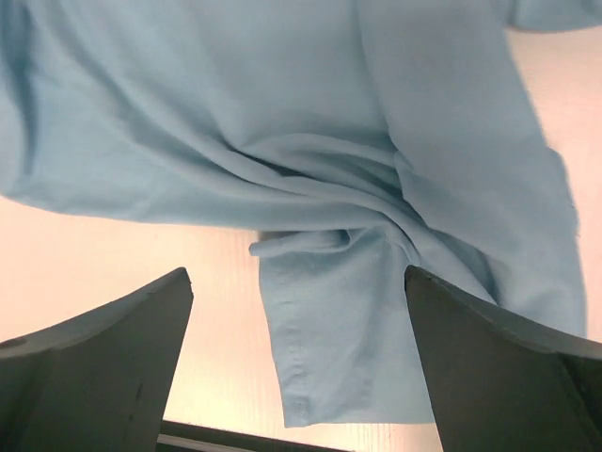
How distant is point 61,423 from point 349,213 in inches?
7.39

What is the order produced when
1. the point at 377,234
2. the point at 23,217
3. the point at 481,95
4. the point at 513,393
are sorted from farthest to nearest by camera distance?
1. the point at 23,217
2. the point at 377,234
3. the point at 481,95
4. the point at 513,393

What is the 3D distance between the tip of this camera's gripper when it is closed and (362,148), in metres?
0.106

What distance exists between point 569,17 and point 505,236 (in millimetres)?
115

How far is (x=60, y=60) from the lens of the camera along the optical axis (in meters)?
0.254

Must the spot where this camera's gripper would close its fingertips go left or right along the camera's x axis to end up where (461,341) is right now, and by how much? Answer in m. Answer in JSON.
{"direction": "right", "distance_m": 0.044}

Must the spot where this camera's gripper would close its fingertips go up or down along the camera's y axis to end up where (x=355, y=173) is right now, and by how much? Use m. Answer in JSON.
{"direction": "up", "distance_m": 0.053}

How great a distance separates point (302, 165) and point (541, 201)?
0.140 meters

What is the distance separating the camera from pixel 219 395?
30.2cm

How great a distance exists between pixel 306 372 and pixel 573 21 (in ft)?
0.867

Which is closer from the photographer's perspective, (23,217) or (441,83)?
(441,83)

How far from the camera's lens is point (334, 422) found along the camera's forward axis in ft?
0.922

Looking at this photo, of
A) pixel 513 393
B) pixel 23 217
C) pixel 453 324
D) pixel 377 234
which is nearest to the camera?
pixel 513 393

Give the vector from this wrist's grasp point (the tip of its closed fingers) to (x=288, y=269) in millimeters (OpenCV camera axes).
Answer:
(-8, 9, 106)

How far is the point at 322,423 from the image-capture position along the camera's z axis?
0.284m

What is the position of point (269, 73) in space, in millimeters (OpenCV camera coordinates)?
(-20, -95, 222)

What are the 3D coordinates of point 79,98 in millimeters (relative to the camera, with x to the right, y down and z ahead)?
(-158, -94, 258)

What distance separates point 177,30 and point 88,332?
0.211 meters

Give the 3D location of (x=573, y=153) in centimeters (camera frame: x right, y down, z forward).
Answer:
(14.6, -4.2, 19.5)

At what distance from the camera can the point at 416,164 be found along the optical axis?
21.6cm

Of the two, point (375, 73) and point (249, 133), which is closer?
point (375, 73)

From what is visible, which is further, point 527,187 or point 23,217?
point 23,217

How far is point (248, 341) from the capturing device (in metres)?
0.280

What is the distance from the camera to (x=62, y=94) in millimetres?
261

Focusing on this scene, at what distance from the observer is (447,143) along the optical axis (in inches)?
8.23

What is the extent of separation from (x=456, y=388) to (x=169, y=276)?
99 mm

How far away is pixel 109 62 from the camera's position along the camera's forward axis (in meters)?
0.245
